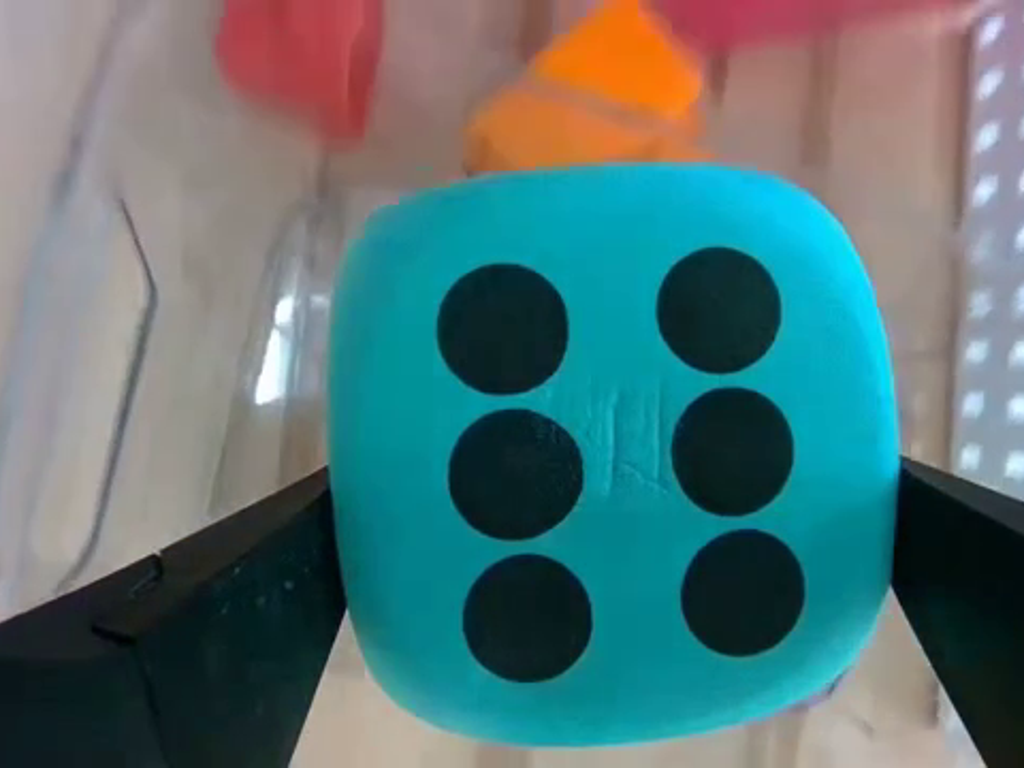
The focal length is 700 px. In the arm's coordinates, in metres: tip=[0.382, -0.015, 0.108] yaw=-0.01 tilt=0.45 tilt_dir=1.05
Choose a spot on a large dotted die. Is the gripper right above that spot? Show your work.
Large dotted die: pixel (609, 449)
Going straight down, the gripper lands at: (633, 499)
Error right in the image ≈ -0.009 m
Error up in the image ≈ 0.009 m
Image right, in the arm's axes = (cos(yaw), sin(yaw)) = (cos(-0.01), sin(-0.01)) = (1.000, -0.010)
Image up, in the arm's axes = (-sin(yaw), cos(yaw)) = (0.010, 1.000)
Move = error right × image right + error up × image up = -0.009 × (1.000, -0.010) + 0.009 × (0.010, 1.000) = (-0.009, 0.009) m
New position = tip + move = (0.382, -0.015) + (-0.009, 0.009) = (0.373, -0.006) m
Distance to move = √((-0.009)² + 0.009²) = 0.013 m
Lined up (within 0.02 m)? 0.013 < 0.02, so yes
